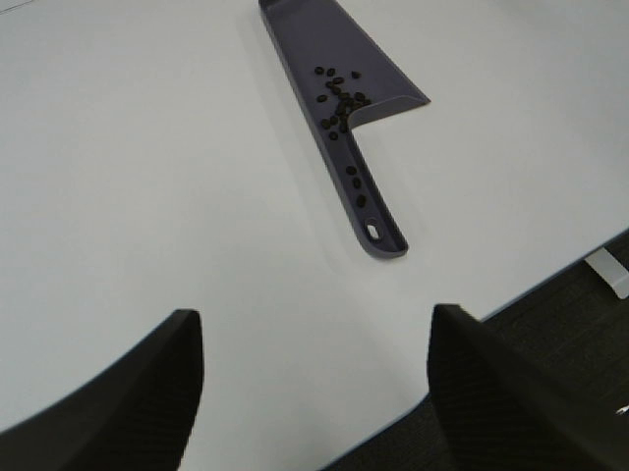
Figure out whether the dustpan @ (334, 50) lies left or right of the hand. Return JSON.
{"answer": "right"}
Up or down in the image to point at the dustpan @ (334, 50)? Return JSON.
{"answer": "up"}
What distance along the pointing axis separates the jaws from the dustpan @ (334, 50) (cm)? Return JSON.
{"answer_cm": 41.6}
